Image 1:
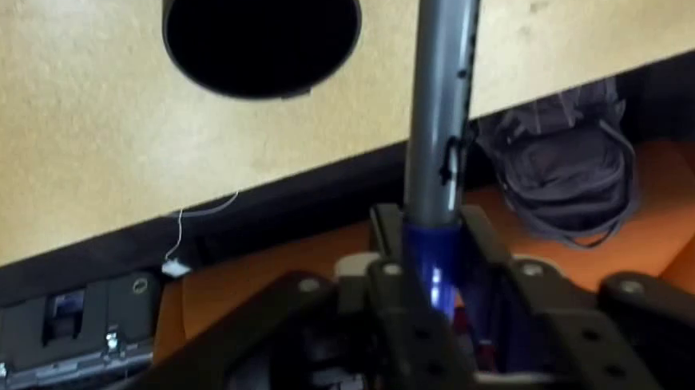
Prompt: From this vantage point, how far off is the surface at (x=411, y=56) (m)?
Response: 0.42 m.

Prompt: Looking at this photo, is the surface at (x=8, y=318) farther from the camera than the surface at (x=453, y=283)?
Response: Yes.

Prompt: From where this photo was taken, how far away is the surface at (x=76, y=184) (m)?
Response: 0.48 m.

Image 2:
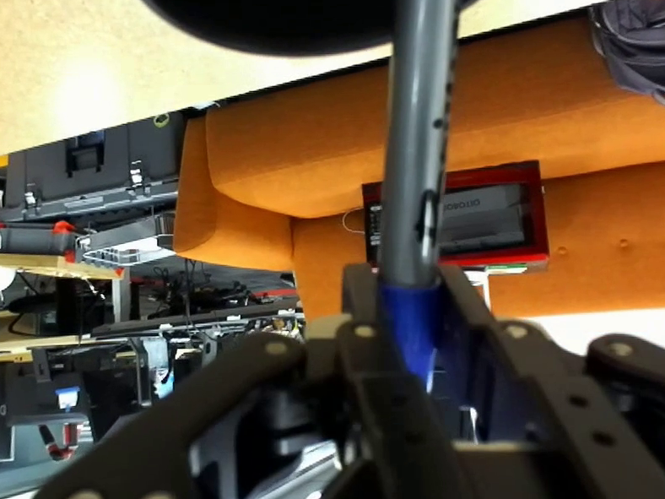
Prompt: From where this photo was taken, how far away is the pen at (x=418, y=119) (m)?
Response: 0.14 m.

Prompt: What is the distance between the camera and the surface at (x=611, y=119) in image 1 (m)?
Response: 1.49 m.

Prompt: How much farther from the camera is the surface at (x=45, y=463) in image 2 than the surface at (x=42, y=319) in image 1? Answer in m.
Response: 3.75 m.

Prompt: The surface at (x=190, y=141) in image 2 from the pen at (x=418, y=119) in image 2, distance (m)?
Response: 1.91 m.

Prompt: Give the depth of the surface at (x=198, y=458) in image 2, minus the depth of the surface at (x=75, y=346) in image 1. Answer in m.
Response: -2.04 m.

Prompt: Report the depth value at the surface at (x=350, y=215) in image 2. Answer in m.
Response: 2.27 m.

